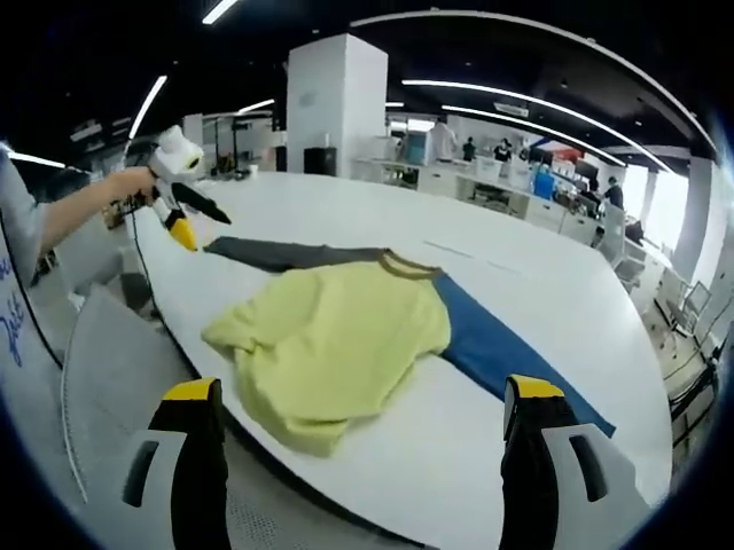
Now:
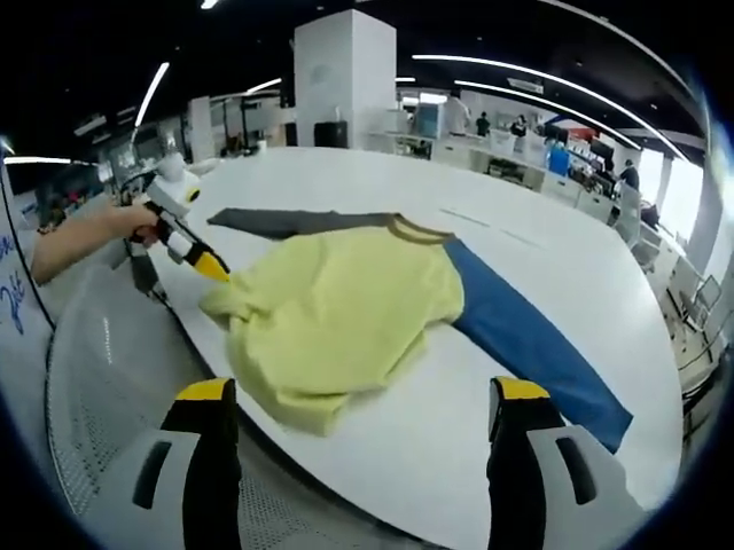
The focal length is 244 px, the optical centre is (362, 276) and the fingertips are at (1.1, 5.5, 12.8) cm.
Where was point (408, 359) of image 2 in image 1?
[400, 388]
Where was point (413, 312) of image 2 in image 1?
[404, 345]
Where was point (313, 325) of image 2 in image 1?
[313, 358]
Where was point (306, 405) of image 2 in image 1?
[313, 431]
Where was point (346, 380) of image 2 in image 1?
[345, 408]
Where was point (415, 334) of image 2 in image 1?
[407, 365]
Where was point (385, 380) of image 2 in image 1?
[381, 408]
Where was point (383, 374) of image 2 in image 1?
[379, 402]
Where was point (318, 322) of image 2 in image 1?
[317, 355]
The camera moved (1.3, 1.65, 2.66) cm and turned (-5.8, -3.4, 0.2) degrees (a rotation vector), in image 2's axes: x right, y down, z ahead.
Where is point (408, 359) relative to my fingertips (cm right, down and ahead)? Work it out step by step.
Same point in image 1: (400, 388)
Lens distortion: small
Without the rotation = (400, 388) rotated by (5.8, 3.4, -0.2) degrees = (414, 360)
Disparity in x = 414 - 408 = 6 px, too small to triangulate
Depth ≈ 24.4 cm
Right of the camera ≈ 4.8 cm
Down from the camera ≈ 8.8 cm
Offset = (right, down, depth) - fingertips = (4.8, 8.8, 24.4) - (1.1, 5.5, 12.8) = (3.7, 3.3, 11.6) cm
Between the fingers? no
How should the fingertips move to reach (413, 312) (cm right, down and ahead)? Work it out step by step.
Same point in image 1: (404, 345)
Lens distortion: small
Without the rotation = (404, 345) rotated by (5.8, 3.4, -0.2) degrees = (418, 319)
Disparity in y = 319 - 312 = 7 px, too small to triangulate
Depth ≈ 28.2 cm
Right of the camera ≈ 6.0 cm
Down from the camera ≈ 4.3 cm
Offset = (right, down, depth) - fingertips = (6.0, 4.3, 28.2) - (1.1, 5.5, 12.8) = (4.9, -1.2, 15.4) cm
Between the fingers? no
